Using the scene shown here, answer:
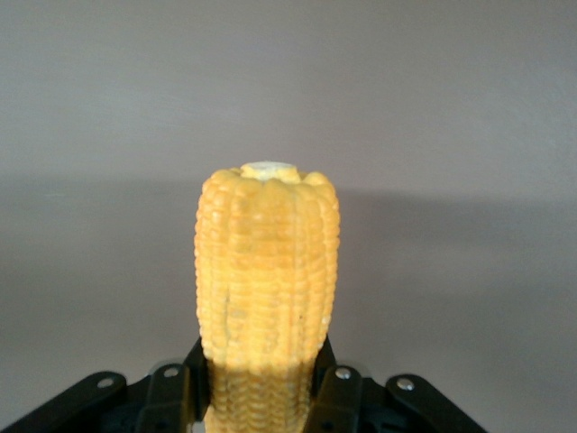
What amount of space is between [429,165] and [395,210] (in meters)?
0.04

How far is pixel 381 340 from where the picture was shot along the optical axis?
10.12 inches

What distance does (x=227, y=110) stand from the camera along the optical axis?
236mm

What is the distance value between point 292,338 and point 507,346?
0.715 ft

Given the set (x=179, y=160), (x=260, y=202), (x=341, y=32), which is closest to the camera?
(x=260, y=202)

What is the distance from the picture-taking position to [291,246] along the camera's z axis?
0.10 metres

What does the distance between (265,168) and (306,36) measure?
146 mm

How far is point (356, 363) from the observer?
10.03 inches

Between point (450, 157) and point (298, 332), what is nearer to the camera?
point (298, 332)

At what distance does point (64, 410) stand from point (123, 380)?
17 millimetres

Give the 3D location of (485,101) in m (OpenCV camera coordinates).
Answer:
(0.126, -0.075, 0.224)

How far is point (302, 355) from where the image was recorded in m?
0.12

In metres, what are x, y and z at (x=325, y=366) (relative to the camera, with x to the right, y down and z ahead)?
(0.012, 0.052, 0.122)

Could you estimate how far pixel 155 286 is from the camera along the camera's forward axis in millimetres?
262

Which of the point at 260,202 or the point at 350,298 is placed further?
the point at 350,298

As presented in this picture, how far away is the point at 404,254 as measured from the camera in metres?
0.24

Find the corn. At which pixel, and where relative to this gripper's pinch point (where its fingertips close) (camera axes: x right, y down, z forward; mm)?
(267, 271), offset (4, -44, -59)

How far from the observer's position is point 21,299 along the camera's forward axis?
272 millimetres
